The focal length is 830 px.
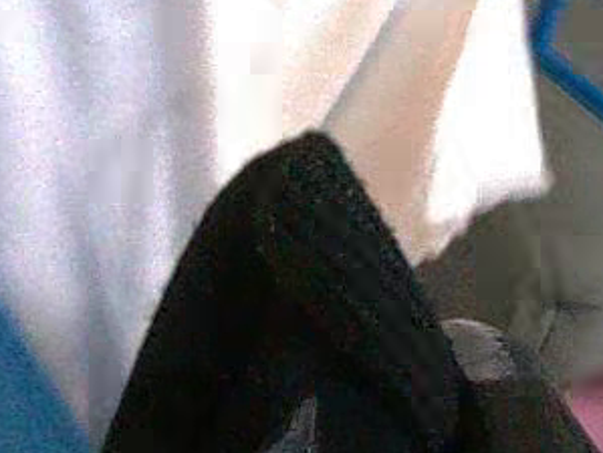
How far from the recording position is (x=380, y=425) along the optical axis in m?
0.069

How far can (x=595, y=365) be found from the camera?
46.4cm

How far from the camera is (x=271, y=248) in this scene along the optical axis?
0.078 metres

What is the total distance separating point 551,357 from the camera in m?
0.483

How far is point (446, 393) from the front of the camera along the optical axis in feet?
0.230

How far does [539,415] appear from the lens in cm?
6.7

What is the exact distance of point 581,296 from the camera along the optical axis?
17.98 inches
